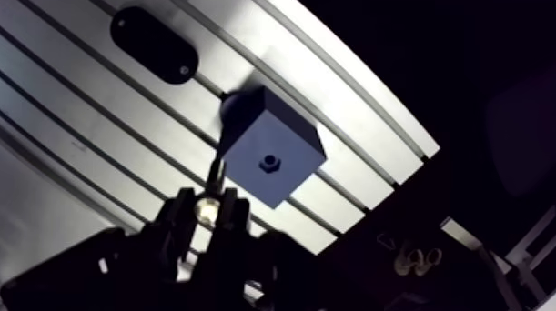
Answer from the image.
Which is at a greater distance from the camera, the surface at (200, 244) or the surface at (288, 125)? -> The surface at (200, 244).
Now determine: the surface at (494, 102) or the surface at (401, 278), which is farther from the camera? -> The surface at (401, 278).
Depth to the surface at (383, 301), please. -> 2006 mm.
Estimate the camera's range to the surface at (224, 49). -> 333 mm.
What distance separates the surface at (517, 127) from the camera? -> 890 mm.
